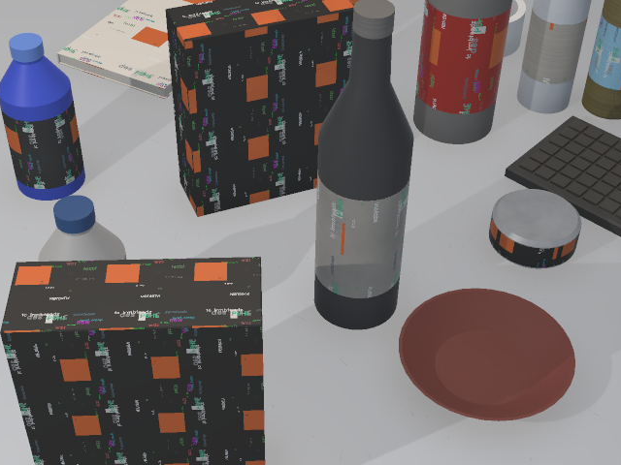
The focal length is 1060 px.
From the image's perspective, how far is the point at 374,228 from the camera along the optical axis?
856 millimetres

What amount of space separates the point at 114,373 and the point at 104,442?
0.242ft

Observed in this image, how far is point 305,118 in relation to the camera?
1017 millimetres

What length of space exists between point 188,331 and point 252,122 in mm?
369

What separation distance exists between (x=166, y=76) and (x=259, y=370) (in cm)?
59.1

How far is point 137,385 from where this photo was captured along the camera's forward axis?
2.290 ft

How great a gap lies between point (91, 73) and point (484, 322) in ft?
1.86

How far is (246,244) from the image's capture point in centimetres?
101.7

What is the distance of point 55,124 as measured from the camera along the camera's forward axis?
100.7 centimetres

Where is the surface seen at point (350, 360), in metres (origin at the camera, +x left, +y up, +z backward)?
(-0.035, -0.111, -0.909)

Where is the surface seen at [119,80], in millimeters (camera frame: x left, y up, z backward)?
(218, 174, -1215)

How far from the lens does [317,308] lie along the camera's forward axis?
37.41 inches

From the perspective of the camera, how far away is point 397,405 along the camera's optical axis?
0.87 m

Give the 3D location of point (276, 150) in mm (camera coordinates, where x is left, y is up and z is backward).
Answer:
(33, 80, -1028)

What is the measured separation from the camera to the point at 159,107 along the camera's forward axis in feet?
3.88

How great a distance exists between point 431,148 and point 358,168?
336 mm

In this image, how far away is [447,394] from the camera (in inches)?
34.35
